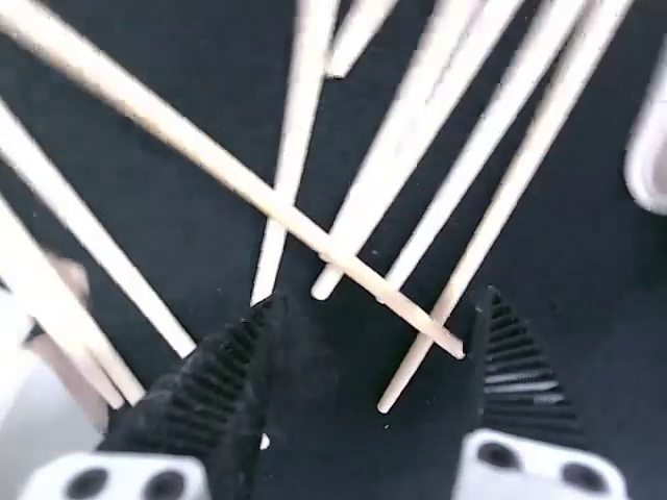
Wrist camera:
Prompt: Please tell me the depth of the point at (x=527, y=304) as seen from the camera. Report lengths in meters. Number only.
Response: 0.166

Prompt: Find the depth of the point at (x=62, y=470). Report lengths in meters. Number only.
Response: 0.071

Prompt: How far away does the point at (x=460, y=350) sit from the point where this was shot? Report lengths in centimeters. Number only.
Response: 16.4

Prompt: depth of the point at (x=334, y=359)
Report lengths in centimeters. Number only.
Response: 15.7

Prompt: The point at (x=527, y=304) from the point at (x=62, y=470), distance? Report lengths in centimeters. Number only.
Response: 14.6

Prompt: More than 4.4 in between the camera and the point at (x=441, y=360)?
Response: Yes.

